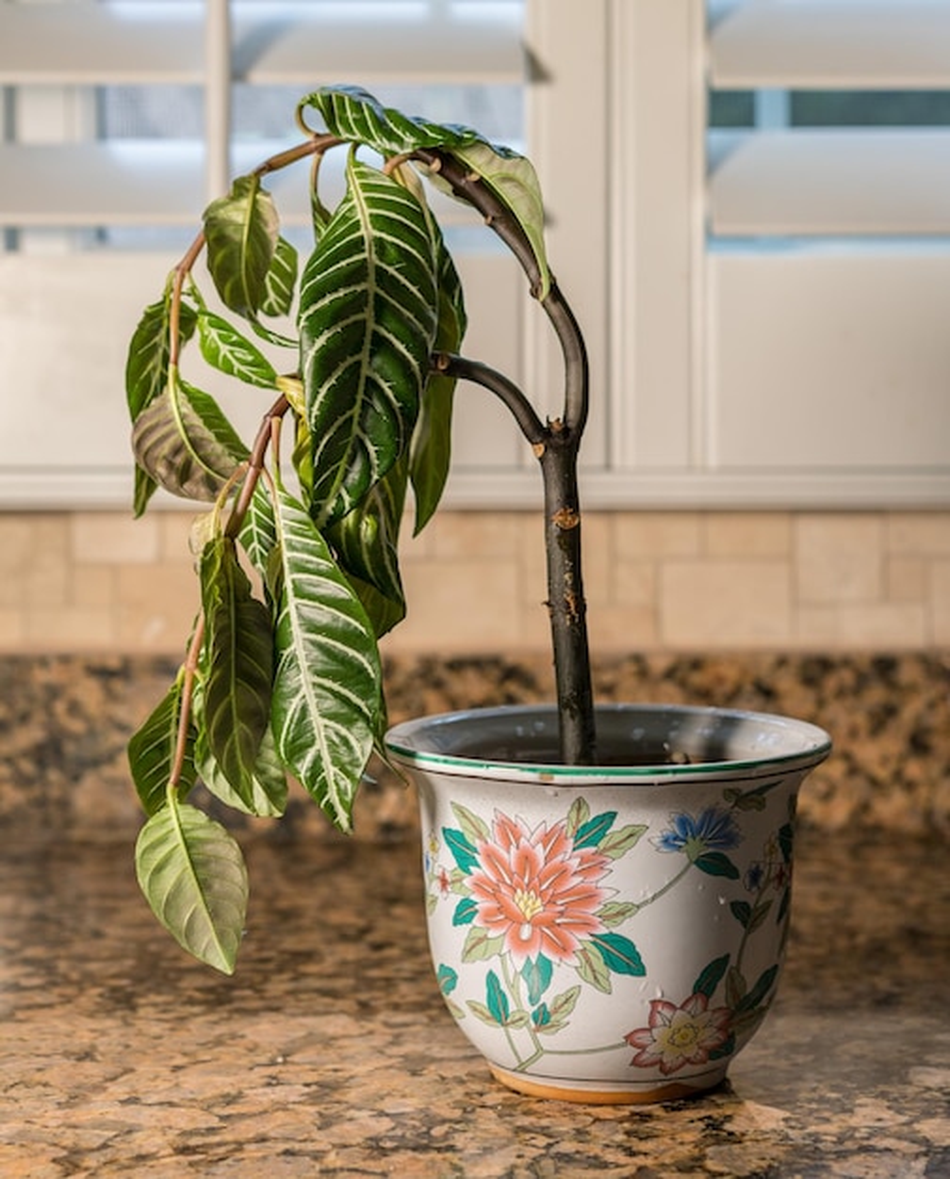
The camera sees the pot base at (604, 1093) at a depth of 40.8 in.
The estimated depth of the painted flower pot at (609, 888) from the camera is 39.5 in.
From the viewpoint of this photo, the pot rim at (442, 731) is 43.5 in away.
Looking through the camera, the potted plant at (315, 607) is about 38.8 in away.
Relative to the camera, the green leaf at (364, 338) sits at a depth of 37.6 in.
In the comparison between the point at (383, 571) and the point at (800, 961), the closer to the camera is the point at (383, 571).
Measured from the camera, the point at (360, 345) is 37.6 in away.
